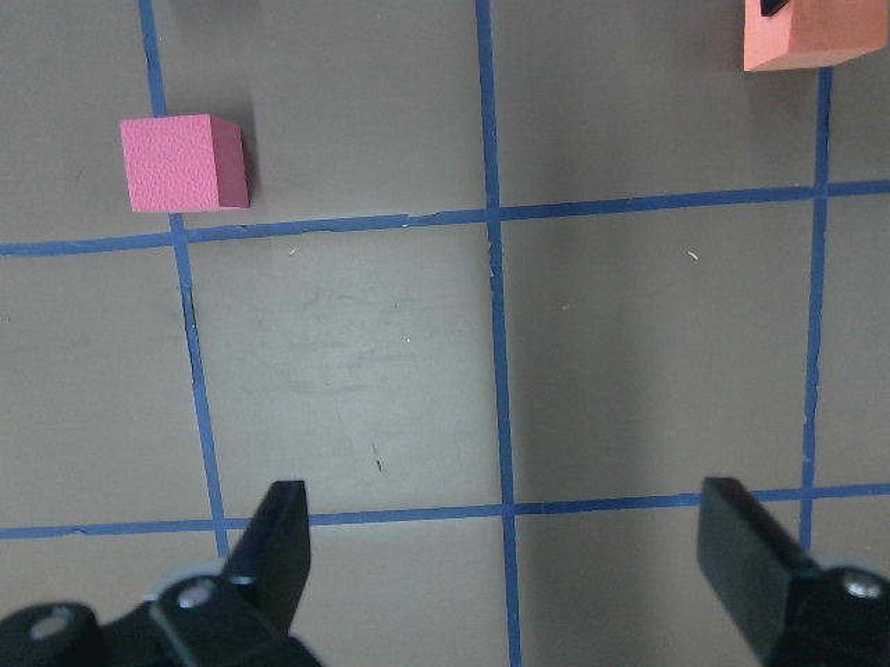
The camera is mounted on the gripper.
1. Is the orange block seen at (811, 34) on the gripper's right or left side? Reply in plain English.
The lateral correction needed for the orange block seen at (811, 34) is to the right.
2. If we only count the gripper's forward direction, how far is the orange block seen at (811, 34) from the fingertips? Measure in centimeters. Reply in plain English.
The fingertips would come level with the orange block seen at (811, 34) after a forward move of 27.4 cm.
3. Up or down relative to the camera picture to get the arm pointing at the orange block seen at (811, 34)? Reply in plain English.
Aiming the end effector at the orange block seen at (811, 34) requires, in the camera image, a move up.
